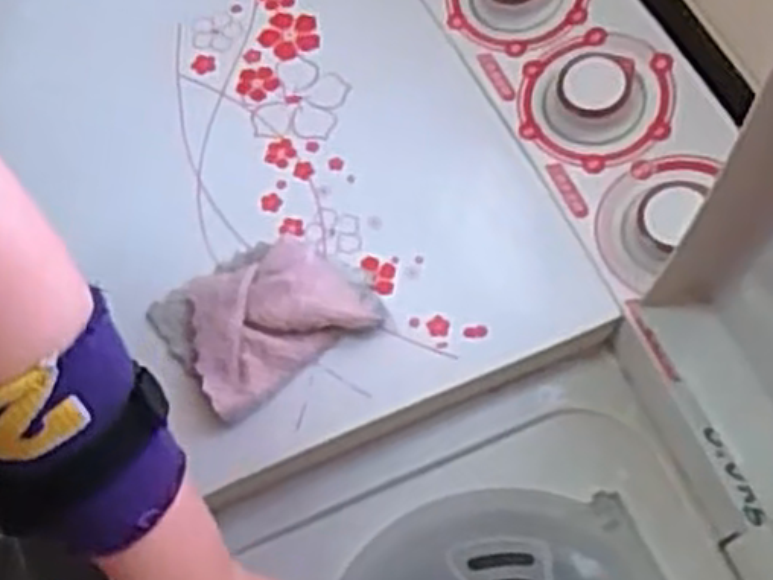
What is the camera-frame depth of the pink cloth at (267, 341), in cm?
62.3
